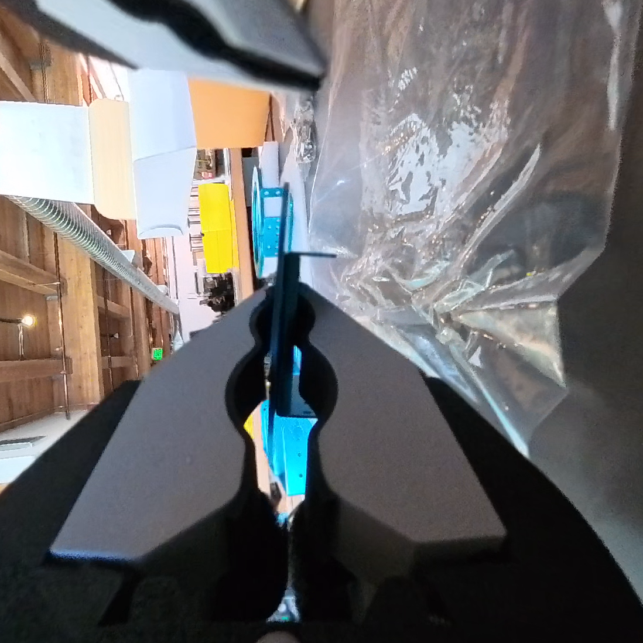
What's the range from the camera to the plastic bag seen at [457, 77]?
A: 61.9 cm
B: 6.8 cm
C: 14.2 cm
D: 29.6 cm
C
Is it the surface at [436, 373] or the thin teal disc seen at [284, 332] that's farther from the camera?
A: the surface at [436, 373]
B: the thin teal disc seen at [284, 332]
A
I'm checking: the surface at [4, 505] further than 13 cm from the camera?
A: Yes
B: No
B
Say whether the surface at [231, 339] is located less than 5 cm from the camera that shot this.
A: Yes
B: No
B
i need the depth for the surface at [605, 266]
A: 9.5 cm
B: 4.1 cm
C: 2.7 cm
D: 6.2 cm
A
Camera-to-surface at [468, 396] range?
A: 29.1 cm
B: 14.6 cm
B
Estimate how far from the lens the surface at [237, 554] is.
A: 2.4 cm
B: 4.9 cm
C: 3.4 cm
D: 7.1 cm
D
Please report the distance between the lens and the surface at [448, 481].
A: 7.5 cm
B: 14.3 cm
A
